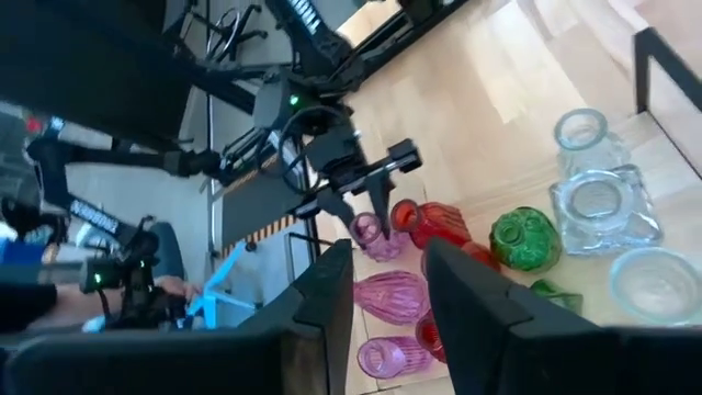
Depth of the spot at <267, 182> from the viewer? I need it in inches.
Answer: 86.5 in
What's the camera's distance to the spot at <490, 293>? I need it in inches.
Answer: 2.7 in
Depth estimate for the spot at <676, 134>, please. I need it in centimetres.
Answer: 34.0 cm
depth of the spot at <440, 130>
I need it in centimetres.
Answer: 56.3 cm
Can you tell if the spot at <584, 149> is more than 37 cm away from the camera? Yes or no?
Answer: no
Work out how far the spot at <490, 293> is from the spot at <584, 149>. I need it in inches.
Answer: 11.0 in
